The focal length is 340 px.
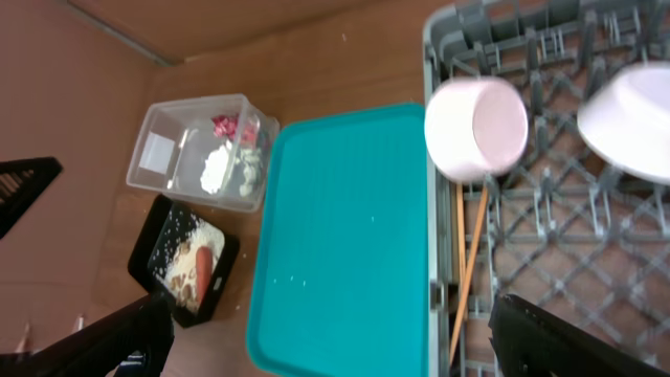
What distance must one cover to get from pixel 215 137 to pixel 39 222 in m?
0.469

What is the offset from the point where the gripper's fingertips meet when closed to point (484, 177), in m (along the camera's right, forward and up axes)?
(0.163, 0.268, 0.045)

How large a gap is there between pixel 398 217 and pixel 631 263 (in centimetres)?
25.5

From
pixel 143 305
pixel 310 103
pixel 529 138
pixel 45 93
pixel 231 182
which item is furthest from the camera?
pixel 45 93

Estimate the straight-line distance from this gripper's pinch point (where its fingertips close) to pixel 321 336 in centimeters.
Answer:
44.3

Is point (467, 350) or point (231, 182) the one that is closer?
point (467, 350)

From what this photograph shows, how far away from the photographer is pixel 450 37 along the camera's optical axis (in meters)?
0.433

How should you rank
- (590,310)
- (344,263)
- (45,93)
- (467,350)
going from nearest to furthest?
1. (590,310)
2. (467,350)
3. (344,263)
4. (45,93)

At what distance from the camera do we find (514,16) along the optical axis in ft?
1.345

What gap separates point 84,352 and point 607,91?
40.5 centimetres

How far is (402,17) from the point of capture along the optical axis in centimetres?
57.7

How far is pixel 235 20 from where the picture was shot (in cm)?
74.2

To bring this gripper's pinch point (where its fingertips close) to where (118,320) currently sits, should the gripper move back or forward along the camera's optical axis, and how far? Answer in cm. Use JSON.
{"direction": "back", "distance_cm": 2.1}

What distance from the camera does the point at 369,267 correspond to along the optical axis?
486mm

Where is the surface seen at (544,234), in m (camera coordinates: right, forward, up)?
(0.239, 0.378, -0.053)

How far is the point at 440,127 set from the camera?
13.92 inches

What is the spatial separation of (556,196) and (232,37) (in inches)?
29.12

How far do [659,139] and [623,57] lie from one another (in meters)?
0.167

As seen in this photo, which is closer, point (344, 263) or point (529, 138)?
point (529, 138)

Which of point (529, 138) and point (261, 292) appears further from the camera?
point (261, 292)

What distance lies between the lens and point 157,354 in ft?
0.287

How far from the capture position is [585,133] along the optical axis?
31.9cm

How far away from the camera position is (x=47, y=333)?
809 mm

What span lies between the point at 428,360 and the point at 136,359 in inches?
12.07

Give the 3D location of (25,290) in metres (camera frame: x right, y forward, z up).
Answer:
(-0.703, 0.773, -0.238)

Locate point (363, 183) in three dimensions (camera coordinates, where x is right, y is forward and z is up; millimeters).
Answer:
(49, 528, 5)

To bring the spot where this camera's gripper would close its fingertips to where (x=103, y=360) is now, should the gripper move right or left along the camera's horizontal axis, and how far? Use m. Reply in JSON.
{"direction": "left", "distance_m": 0.045}
